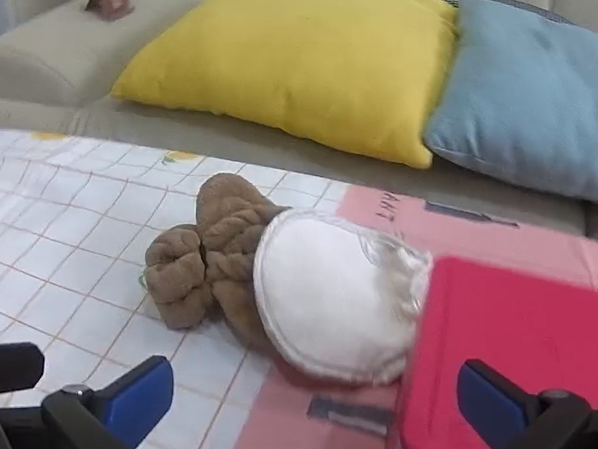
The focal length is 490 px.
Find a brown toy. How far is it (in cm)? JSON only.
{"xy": [198, 266], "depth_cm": 33.7}
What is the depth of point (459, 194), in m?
0.513
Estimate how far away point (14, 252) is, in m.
0.404
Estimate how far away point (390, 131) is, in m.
0.494
